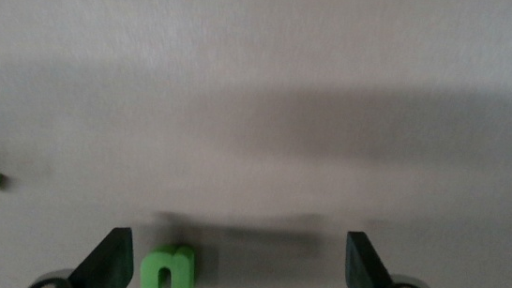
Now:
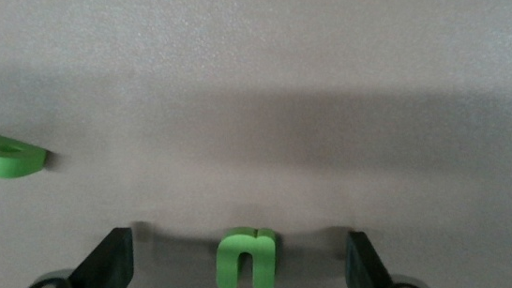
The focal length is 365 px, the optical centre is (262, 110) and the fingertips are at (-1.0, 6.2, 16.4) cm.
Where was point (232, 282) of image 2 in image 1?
out of view
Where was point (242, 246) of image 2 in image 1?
[161, 262]
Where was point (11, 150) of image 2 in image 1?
out of view
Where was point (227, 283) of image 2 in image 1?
out of view
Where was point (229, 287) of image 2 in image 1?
out of view
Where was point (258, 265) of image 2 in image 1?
[175, 279]
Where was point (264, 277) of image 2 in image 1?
out of view
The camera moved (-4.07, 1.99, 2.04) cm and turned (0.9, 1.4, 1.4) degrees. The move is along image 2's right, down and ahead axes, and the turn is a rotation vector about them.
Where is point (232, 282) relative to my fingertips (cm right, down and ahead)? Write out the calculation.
Same point in image 1: out of view, so can't triangulate
Depth ≈ 14.7 cm
Right of the camera = (x − centre x) × depth / focal length = (232 − 262) × 14.7 / 365 = -1.2 cm
Down from the camera = (y − centre y) × depth / focal length = (282 − 110) × 14.7 / 365 = 6.9 cm
Offset = (right, down, depth) − fingertips = (-1.2, 6.9, 14.7) − (-1.0, 6.2, 16.4) = (-0.2, 0.7, -1.7) cm
Between the fingers? yes
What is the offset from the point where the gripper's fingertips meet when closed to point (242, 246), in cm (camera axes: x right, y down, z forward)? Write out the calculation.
Same point in image 1: (161, 262)
Lens distortion: small
Without the rotation = (161, 262) rotated by (-0.9, -1.4, -1.4) degrees = (154, 272)
Shift in x = 154 − 242 = -88 px
Pixels from centre = 154 − 262 = -108 px
Depth = (focal length × move right − pixels from centre × move ahead) / shift = (365 × (-4.07) − (-108) × 2.04) / (-88) = (-1485.55 − (-220.32)) / (-88) = -1265.23 / (-88) = 14.4 cm
Right of the camera = (x − centre x) × depth / focal length = (242 − 262) × 14.4 / 365 = -0.8 cm
Down from the camera = (y − centre y) × depth / focal length = (246 − 110) × 14.4 / 365 = 5.4 cm
Offset = (right, down, depth) − fingertips = (-0.8, 5.4, 14.4) − (-1.0, 6.2, 16.4) = (0.2, -0.8, -2.0) cm
Between the fingers? maybe
